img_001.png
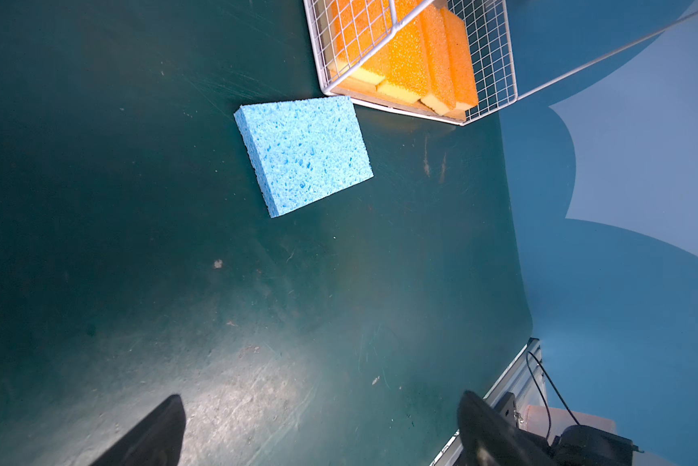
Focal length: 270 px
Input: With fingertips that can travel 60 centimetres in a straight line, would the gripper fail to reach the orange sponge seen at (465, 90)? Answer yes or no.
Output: No.
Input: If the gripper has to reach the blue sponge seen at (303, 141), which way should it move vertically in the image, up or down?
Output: up
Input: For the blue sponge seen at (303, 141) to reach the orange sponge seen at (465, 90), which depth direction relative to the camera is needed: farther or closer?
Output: farther
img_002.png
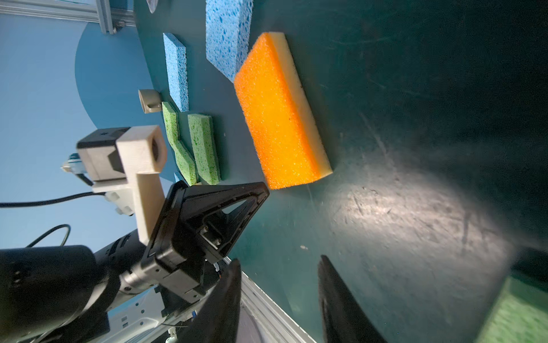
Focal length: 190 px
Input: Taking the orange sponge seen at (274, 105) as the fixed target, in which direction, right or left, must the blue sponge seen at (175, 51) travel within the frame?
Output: right
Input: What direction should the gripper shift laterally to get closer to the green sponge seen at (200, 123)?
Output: left
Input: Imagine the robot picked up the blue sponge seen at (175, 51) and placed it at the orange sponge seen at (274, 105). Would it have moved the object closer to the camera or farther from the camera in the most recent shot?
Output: closer
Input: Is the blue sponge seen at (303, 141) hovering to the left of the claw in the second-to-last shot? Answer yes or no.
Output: Yes.
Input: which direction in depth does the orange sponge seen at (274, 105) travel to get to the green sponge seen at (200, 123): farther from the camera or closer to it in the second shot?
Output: farther
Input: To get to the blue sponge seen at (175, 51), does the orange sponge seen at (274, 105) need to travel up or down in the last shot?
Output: up
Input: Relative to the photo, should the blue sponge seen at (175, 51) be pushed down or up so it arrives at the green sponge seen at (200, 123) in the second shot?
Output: down
